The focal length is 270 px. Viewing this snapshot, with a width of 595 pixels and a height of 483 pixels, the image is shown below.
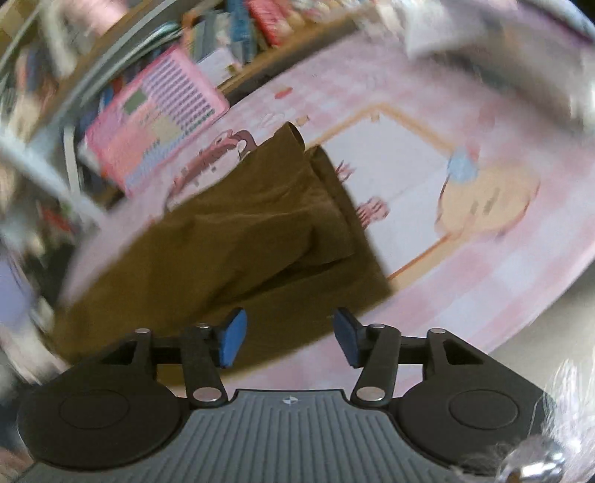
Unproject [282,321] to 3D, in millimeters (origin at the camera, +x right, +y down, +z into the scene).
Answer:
(-4, 59, 215)

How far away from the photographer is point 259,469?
0.035 meters

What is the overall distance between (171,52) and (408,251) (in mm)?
612

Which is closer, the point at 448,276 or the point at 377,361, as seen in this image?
the point at 377,361

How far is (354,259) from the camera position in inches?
8.44

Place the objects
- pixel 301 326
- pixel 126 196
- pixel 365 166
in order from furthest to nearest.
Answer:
pixel 126 196, pixel 365 166, pixel 301 326

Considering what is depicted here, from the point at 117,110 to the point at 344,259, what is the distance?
60.4cm

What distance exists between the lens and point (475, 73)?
249 millimetres

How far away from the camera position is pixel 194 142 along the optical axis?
53.7cm

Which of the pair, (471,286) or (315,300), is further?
(315,300)

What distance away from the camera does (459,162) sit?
215 millimetres

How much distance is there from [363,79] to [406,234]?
0.975 ft

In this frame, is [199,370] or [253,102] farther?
[253,102]

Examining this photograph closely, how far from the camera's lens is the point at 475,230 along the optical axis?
180 millimetres

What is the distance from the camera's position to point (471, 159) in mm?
209

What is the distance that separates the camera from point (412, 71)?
12.67 inches

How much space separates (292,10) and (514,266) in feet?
2.386

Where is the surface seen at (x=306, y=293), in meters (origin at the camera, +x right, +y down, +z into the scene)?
(0.015, 0.036, 0.215)

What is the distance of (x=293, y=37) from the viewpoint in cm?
54.1

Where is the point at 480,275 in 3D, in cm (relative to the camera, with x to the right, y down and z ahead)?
(13.7, 2.0, 16.2)

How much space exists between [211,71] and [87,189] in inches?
18.44

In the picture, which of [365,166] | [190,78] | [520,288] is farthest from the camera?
[190,78]

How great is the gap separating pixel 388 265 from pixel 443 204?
72 mm
